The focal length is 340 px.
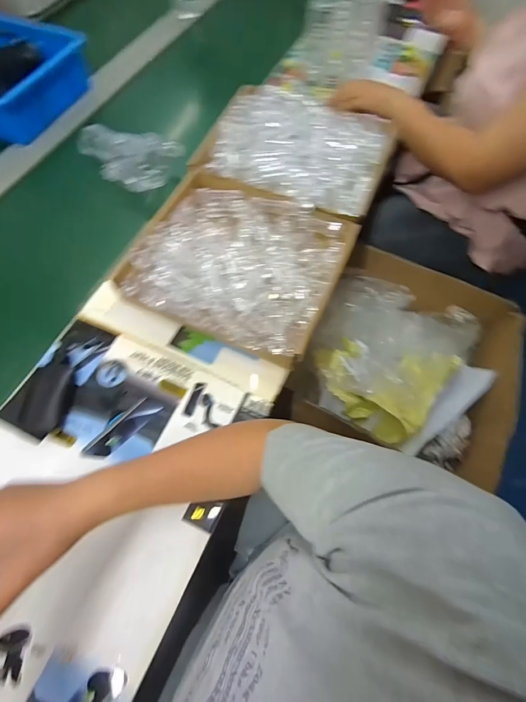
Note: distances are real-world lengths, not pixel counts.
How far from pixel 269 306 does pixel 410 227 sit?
0.508 m

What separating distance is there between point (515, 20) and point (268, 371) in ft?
2.656

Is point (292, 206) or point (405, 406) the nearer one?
point (292, 206)

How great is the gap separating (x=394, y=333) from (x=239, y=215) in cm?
45.8

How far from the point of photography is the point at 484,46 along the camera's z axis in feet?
2.295

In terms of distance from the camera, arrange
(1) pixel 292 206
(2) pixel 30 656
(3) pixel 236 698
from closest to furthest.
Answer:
1. (3) pixel 236 698
2. (2) pixel 30 656
3. (1) pixel 292 206

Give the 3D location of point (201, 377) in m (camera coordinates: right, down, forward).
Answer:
(-0.091, 0.039, 0.505)

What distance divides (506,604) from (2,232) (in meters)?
0.824

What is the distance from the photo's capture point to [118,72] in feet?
2.692

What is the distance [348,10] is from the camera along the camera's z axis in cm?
73.3

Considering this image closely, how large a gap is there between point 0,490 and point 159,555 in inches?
7.72

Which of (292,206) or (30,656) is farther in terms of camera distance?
(292,206)

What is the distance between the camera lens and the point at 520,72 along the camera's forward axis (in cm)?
60.3

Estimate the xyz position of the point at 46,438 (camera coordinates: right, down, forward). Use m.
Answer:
(-0.291, 0.118, 0.462)

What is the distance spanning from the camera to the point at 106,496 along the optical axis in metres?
0.307

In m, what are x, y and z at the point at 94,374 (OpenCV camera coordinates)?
(-0.246, 0.035, 0.504)

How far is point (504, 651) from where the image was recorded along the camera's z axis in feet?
0.480

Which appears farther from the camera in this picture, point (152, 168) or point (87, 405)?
point (152, 168)

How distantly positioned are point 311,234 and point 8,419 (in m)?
0.532

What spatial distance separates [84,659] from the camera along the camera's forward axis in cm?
36.5

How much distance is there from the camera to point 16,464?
43.9cm

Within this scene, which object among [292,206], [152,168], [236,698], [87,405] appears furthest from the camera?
[152,168]

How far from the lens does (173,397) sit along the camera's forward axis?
0.493 metres
